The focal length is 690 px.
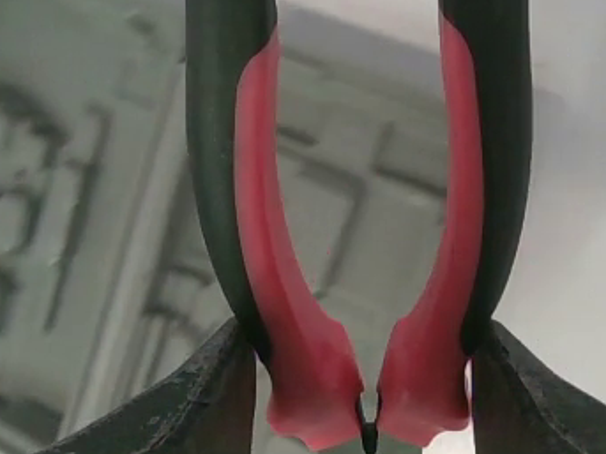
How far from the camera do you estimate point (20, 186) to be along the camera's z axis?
1.006ft

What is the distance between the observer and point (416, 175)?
9.57 inches

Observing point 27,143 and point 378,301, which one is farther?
point 27,143

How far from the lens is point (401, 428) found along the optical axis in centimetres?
14.2

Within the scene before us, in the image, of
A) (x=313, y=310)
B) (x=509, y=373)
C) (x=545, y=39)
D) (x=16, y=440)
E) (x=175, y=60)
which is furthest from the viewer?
(x=16, y=440)

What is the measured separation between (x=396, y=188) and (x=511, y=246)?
0.13 meters

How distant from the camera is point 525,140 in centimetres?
10.9

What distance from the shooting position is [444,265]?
0.409ft

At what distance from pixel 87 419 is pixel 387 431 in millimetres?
182

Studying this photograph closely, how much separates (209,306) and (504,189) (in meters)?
0.18

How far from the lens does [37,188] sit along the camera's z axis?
0.30m

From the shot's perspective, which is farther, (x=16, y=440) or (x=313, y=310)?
(x=16, y=440)

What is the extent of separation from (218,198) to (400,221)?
13.6 centimetres

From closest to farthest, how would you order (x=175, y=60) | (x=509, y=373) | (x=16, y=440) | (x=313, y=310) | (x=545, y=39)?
(x=509, y=373)
(x=313, y=310)
(x=545, y=39)
(x=175, y=60)
(x=16, y=440)

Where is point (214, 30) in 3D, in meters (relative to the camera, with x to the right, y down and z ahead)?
(-0.013, -0.029, 0.104)

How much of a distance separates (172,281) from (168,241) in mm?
17

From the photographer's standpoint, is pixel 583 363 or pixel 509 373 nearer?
pixel 509 373

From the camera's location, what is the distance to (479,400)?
12.7 cm

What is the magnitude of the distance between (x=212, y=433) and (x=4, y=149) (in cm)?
23.9

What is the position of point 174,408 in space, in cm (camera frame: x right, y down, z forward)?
(-1.8, 2.5, 9.6)

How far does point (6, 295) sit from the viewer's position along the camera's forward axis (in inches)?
12.42

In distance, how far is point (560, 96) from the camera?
0.23m

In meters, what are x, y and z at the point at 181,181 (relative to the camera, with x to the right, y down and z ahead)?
(-0.045, -0.017, 0.268)
